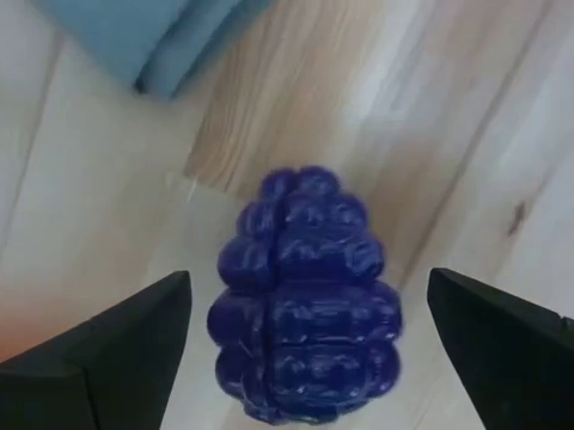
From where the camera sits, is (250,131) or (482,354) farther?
(250,131)

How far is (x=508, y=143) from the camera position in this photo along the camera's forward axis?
12.0cm

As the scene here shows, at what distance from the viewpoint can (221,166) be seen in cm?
11.6

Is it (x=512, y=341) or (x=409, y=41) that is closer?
(x=512, y=341)

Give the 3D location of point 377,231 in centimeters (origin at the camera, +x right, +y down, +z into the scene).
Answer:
(2.8, 0.5, 12.3)

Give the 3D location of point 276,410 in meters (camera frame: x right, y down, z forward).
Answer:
(-0.002, 0.041, 0.082)

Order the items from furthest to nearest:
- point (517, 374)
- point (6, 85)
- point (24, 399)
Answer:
1. point (6, 85)
2. point (517, 374)
3. point (24, 399)

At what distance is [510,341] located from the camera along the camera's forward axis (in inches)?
2.97

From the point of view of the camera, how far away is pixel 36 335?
0.406 feet

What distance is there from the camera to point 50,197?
0.376ft

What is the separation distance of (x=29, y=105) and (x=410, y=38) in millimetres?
111

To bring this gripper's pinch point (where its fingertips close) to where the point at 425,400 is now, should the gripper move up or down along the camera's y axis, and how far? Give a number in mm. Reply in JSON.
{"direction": "down", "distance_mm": 46}

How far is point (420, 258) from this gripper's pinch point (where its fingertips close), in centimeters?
4.0

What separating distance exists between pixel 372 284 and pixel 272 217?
0.028 m

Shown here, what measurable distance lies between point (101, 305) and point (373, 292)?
8.7 cm

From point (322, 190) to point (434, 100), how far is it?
0.154 ft

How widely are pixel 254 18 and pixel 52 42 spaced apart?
0.057 metres

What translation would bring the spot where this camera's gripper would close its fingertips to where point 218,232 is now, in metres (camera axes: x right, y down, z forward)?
(-0.028, -0.014, 0.011)

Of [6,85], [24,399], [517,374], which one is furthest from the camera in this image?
[6,85]

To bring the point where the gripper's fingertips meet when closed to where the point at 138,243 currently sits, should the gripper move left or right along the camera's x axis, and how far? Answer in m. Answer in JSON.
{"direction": "left", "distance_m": 0.053}

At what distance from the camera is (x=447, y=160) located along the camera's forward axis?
0.120 metres

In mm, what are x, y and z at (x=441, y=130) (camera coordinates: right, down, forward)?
(46, -25, 118)

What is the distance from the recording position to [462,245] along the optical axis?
0.126 m

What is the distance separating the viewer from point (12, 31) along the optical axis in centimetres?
10.5

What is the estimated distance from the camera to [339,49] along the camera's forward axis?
0.111m

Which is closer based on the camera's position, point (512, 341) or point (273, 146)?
point (512, 341)

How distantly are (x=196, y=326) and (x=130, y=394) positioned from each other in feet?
0.187
